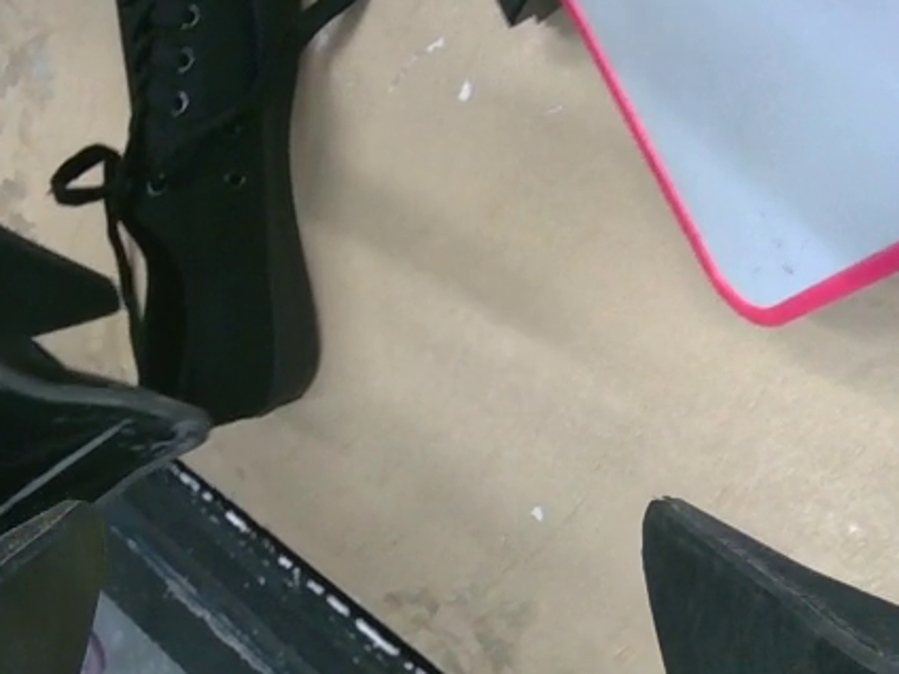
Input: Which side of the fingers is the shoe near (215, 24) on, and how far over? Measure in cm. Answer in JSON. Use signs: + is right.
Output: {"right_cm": -6.1}
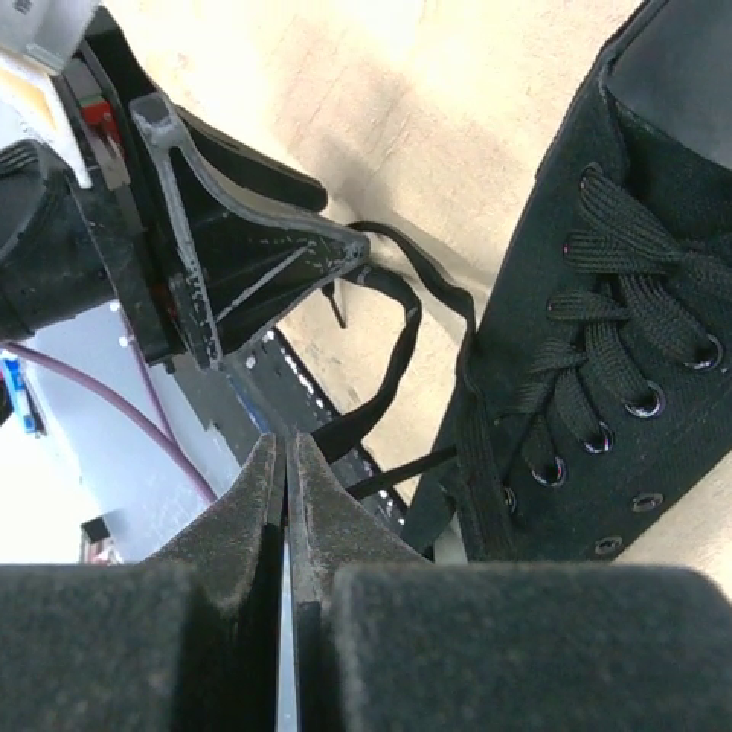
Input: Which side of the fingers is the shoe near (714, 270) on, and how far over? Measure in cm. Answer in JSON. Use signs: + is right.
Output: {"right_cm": 8.5}
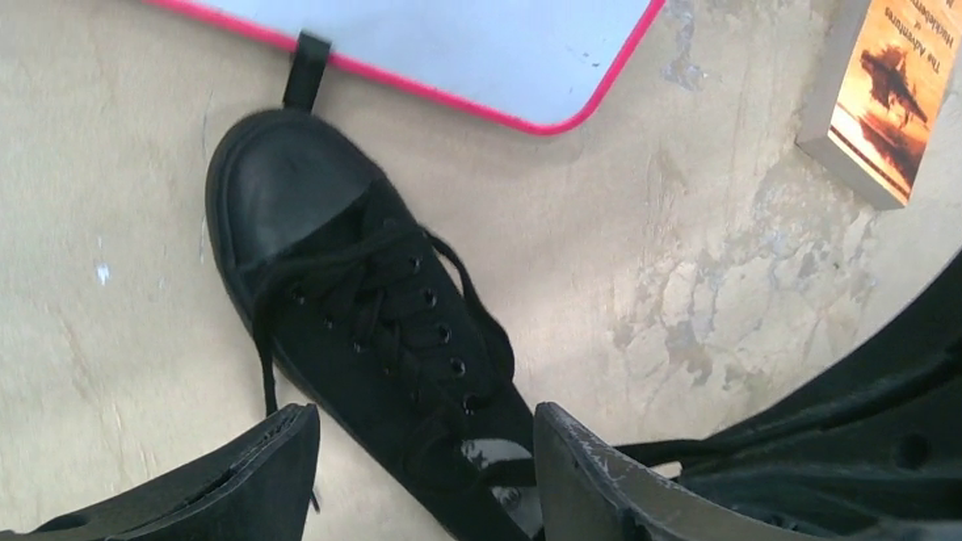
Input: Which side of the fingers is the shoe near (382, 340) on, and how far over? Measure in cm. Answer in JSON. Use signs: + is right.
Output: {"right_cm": -2.3}
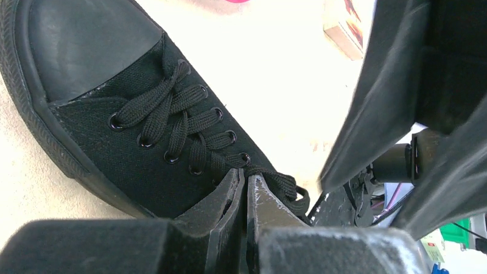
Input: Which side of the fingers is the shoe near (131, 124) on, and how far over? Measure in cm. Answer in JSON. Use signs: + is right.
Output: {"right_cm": -5.4}
